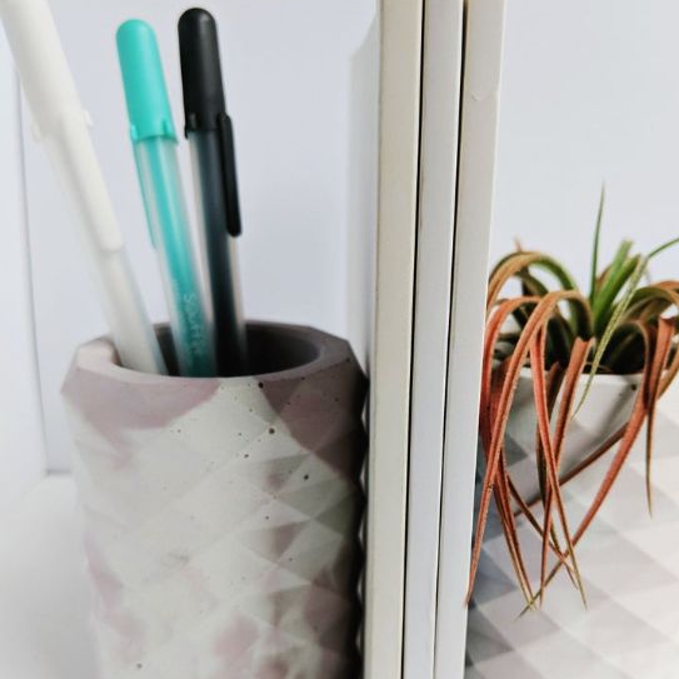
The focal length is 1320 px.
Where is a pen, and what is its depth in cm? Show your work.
Pixel: (213, 179)
Edge pixels: (195, 9), (235, 372)
Span in pixels = √((235 - 195)² + (372 - 9)²) = 365 px
Actual span ≈ 8.9 cm
Depth = focal length × actual span / span in pixels = 1320 × 8.9 / 365 = 32.2 cm
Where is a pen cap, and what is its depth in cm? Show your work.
Pixel: (200, 70)
Edge pixels: (196, 9), (204, 129)
Span in pixels = √((204 - 196)² + (129 - 9)²) = 120 px
Actual span ≈ 2.8 cm
Depth = focal length × actual span / span in pixels = 1320 × 2.8 / 120 = 30.8 cm
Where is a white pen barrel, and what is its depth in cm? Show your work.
Pixel: (104, 246)
Edge pixels: (64, 124), (146, 372)
Span in pixels = √((146 - 64)² + (372 - 124)²) = 261 px
Actual span ≈ 6.2 cm
Depth = focal length × actual span / span in pixels = 1320 × 6.2 / 261 = 31.4 cm
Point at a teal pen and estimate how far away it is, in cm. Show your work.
Pixel: (165, 196)
Edge pixels: (130, 19), (198, 374)
Span in pixels = √((198 - 130)² + (374 - 19)²) = 361 px
Actual span ≈ 8.9 cm
Depth = focal length × actual span / span in pixels = 1320 × 8.9 / 361 = 32.5 cm
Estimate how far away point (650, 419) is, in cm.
30.3
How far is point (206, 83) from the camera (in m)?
0.313
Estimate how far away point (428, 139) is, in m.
0.257
